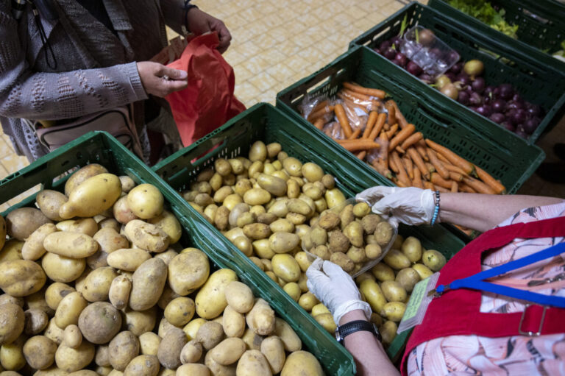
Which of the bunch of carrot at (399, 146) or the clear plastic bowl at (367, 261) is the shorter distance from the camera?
Between the bunch of carrot at (399, 146) and the clear plastic bowl at (367, 261), the one that comes first in depth is the clear plastic bowl.

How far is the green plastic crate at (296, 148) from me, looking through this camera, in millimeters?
The green plastic crate at (296, 148) appears at a camera distance of 944 millimeters.

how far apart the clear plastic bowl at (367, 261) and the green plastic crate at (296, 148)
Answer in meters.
Taking depth into account, the clear plastic bowl at (367, 261) and the green plastic crate at (296, 148) are 0.295 meters apart.

